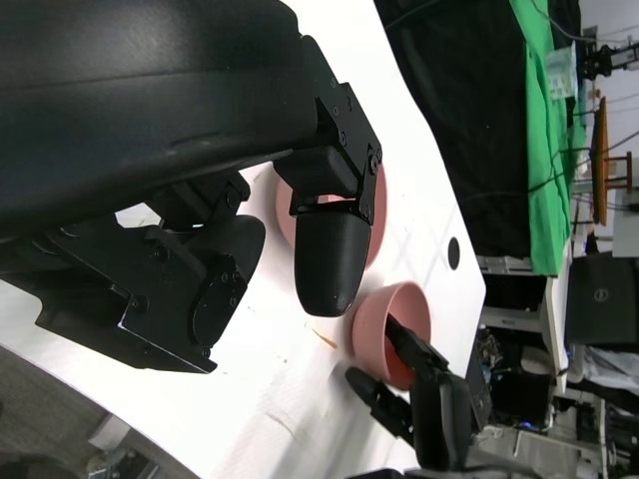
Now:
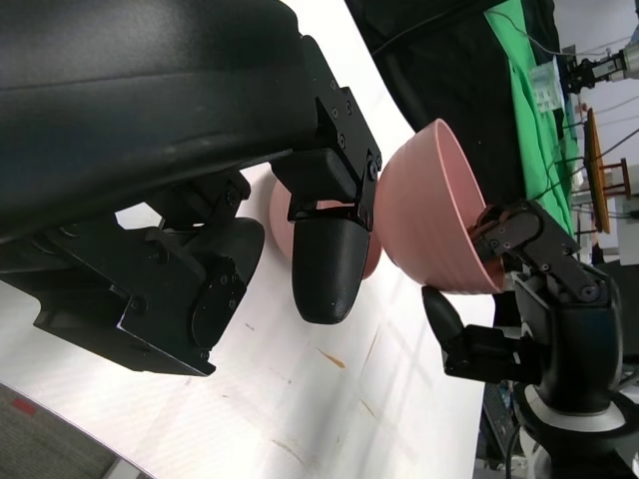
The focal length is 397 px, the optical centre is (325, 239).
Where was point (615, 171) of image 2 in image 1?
[620, 163]
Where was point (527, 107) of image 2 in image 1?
[539, 93]
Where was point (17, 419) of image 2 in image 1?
[19, 367]
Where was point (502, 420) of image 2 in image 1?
[481, 395]
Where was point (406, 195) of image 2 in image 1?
moved
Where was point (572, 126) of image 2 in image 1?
[583, 113]
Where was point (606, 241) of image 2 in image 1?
[602, 231]
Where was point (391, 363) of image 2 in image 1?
hidden
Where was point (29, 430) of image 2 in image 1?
[31, 378]
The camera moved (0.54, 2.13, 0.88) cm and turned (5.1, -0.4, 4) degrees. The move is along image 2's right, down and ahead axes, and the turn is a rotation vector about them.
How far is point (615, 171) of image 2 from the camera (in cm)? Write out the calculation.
In image 1: (620, 163)
Lens distortion: small
Corrected for the turn = (620, 163) rotated by (-5.1, 0.4, -4) degrees = (615, 179)
Parallax in y = 179 - 171 = 8 px, too small to triangulate
Estimated depth ~ 114.6 cm
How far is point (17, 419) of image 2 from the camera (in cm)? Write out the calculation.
In image 1: (19, 367)
Lens distortion: small
Corrected for the turn = (19, 367) rotated by (-5.1, 0.4, -4) degrees = (24, 428)
Parallax in y = 428 - 419 = 9 px, too small to triangulate
Estimated depth ~ 74.1 cm
